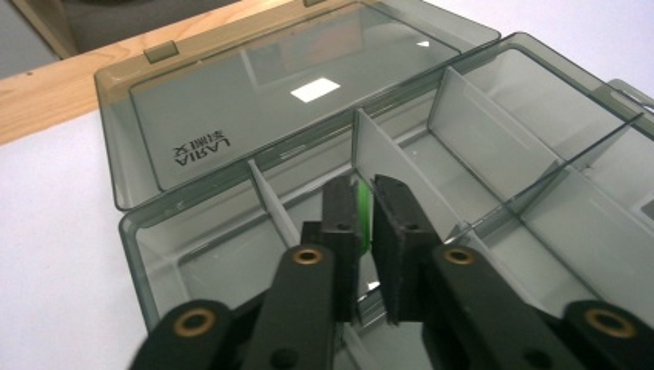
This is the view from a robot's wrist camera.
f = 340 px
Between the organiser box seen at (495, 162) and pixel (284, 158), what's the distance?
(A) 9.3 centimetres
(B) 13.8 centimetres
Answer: (A) 9.3 centimetres
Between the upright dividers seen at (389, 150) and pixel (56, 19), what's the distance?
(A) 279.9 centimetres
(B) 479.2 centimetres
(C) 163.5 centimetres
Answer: (C) 163.5 centimetres
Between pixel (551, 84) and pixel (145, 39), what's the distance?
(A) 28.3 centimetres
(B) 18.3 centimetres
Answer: (A) 28.3 centimetres
